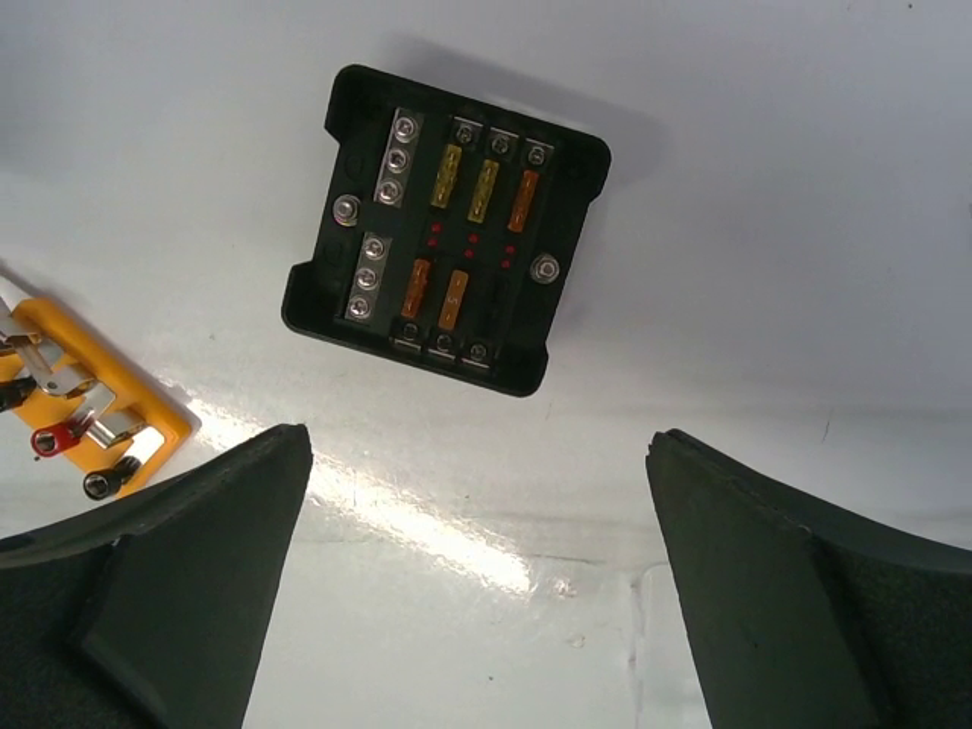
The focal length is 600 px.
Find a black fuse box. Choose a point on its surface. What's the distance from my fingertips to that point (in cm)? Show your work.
Where the fingertips would meet: at (467, 440), depth ≈ 14.9 cm
Black fuse box: at (460, 196), depth ≈ 19.0 cm
Ahead = object depth - fingertip depth = 19.0 - 14.9 = 4.1 cm
Right of the fingertips ≈ -0.4 cm
Down from the fingertips ≈ -7.3 cm
Distance = √(ahead² + right² + down²) = √(4.1² + (-0.4)² + (-7.3)²) = 8.4 cm
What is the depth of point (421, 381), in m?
0.231
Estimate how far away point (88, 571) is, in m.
0.067
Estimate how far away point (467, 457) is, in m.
0.237
